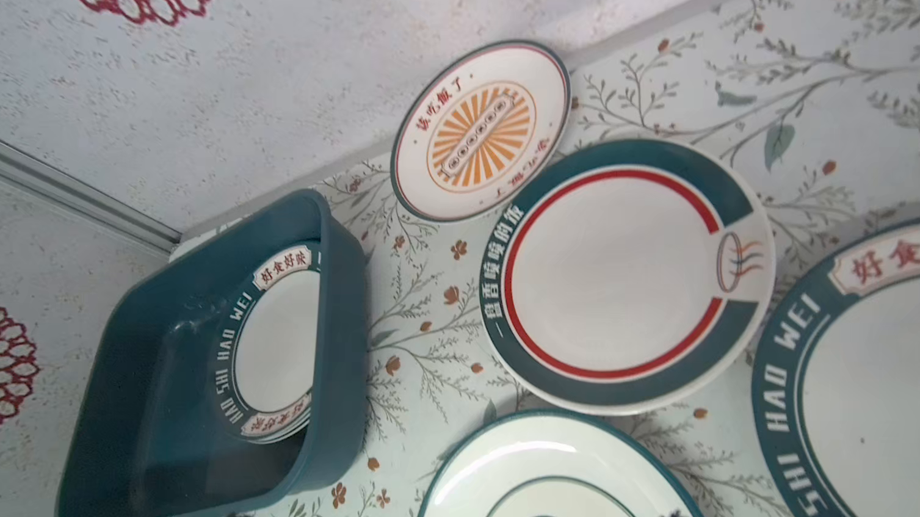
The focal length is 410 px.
Vertical direction of the red-ringed plate located at (625, 276) from the teal plastic bin located at (137, 396) in the frame: up
direction to move the teal plastic bin located at (137, 396) to reach the red-ringed plate located at (625, 276), left or right: right
Pushing the red-ringed plate located at (625, 276) to the teal plastic bin located at (137, 396) moves it, in depth from the camera, farther
